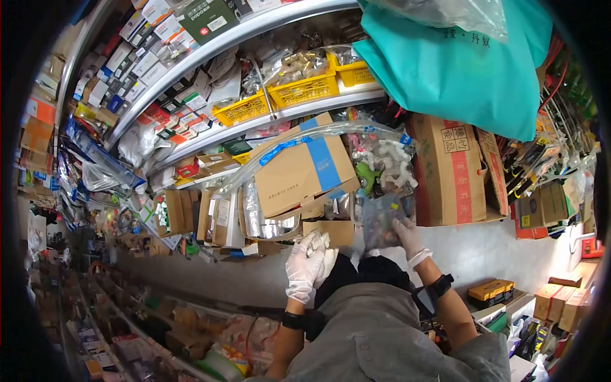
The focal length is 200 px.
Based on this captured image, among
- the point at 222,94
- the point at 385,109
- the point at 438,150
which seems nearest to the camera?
the point at 438,150

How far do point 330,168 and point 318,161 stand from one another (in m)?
0.05

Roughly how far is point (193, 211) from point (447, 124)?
4.912 ft

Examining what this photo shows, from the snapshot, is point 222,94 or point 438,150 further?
point 222,94

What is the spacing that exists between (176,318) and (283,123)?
1.52 m

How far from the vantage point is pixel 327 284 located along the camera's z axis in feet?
3.86

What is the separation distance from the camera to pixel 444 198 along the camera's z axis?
378 mm

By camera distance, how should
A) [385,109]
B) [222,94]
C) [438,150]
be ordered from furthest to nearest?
[385,109]
[222,94]
[438,150]

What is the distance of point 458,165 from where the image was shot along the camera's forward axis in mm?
358

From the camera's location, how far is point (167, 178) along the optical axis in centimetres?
106.1

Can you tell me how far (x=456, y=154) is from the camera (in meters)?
0.36

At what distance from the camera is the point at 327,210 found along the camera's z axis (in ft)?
2.51

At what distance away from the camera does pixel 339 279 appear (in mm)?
1173

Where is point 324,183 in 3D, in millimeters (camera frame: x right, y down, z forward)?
(44, -41, 604)

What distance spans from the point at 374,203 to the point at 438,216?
0.17 m

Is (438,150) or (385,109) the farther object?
(385,109)

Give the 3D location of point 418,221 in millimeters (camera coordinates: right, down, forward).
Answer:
(356, 81, 570)

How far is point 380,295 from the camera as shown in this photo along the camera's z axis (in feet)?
1.21

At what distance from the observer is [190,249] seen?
63.37 inches

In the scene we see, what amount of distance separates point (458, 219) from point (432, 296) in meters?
0.18

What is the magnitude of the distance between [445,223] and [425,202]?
0.15 metres

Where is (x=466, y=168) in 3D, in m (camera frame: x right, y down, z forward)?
(0.361, -0.067, 0.344)
